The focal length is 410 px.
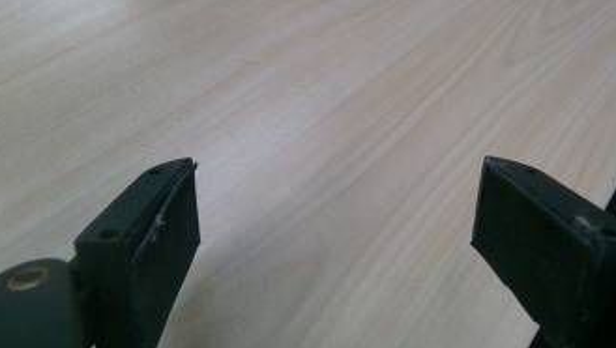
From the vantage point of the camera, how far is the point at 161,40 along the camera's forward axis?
16.3cm

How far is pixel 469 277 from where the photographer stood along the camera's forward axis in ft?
0.48

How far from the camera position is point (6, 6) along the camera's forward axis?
153mm

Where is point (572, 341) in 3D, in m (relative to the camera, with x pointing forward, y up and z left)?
(0.072, -0.029, -0.046)

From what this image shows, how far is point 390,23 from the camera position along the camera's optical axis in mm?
197

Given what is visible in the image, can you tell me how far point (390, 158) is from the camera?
0.533ft

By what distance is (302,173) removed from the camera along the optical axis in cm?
15.1

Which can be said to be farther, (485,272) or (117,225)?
(485,272)

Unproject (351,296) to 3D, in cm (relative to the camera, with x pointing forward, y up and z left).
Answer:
(13.5, -4.0, -1.4)

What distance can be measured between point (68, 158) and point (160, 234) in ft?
0.26

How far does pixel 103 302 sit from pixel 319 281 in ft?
0.26

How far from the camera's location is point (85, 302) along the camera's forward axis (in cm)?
6.4

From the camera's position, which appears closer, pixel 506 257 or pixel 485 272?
pixel 506 257

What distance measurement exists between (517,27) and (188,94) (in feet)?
0.59

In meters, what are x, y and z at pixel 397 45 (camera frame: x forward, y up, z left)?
(0.192, 0.061, -0.043)

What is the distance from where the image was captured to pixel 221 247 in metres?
0.13

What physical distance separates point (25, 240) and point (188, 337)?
0.06m

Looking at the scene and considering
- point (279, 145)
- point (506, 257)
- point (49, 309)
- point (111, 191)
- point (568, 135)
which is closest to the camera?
point (49, 309)

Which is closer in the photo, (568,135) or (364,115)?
(364,115)

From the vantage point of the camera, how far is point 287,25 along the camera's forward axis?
182 mm

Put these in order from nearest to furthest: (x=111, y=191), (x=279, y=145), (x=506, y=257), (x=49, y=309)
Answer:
(x=49, y=309) < (x=506, y=257) < (x=111, y=191) < (x=279, y=145)

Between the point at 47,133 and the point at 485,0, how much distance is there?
222mm

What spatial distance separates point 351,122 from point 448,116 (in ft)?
0.15
